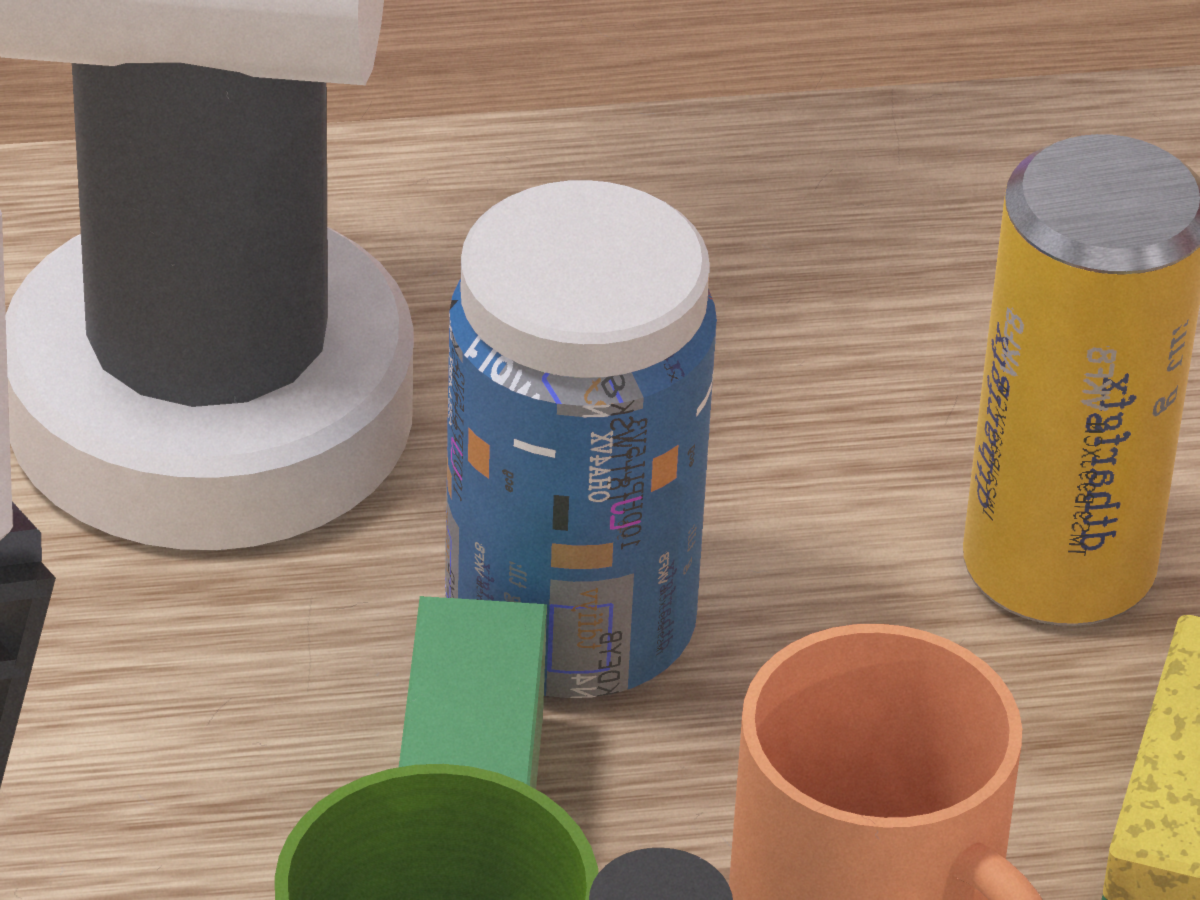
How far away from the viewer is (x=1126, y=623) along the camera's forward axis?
50.91 inches

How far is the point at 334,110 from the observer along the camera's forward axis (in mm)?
2555

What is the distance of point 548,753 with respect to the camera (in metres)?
1.251

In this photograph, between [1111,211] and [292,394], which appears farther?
[292,394]

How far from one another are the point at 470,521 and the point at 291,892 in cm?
17.9

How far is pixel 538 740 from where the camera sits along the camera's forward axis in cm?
123.4

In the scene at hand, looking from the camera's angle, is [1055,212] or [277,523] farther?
[277,523]

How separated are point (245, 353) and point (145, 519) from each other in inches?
2.09

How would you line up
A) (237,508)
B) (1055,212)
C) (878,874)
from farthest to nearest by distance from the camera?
(237,508)
(1055,212)
(878,874)

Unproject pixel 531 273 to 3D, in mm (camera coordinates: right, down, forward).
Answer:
(-17, -44, 1191)

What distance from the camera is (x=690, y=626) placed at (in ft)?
4.167

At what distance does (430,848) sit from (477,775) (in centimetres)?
2.5

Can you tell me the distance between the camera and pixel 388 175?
1.419 meters

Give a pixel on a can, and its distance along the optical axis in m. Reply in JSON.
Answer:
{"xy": [1084, 378], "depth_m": 1.225}

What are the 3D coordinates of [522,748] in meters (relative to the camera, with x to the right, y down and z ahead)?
(-0.019, 0.074, 1.193)

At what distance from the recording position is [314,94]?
1.245m

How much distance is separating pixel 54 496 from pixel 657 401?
19.9 cm

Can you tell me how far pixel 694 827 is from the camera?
123.4cm
